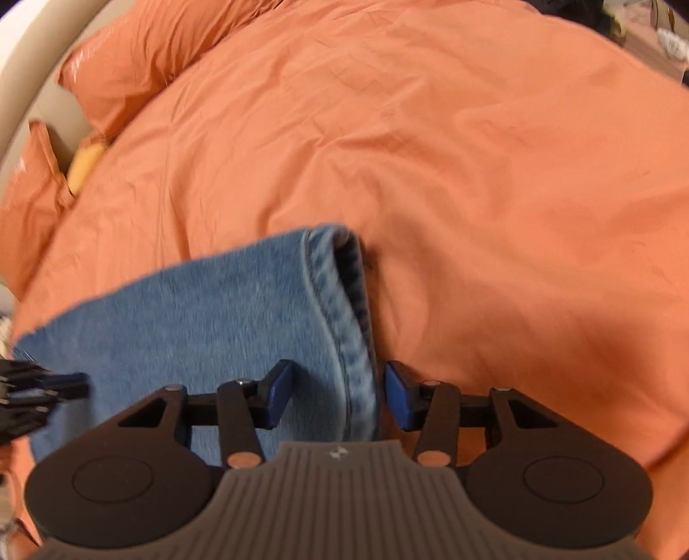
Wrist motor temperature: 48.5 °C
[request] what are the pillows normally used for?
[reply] Resting your head on
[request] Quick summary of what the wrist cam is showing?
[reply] A black gripper with blue-tipped fingers is over a folded piece of blue denim lying on an orange bed cover, with orange pillows at the upper left.
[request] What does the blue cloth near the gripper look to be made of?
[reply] It looks like denim.
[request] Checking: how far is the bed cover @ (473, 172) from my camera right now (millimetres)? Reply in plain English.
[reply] The scene depth at the bed cover @ (473, 172) is 163 mm.
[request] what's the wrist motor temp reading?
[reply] 48.5 °C
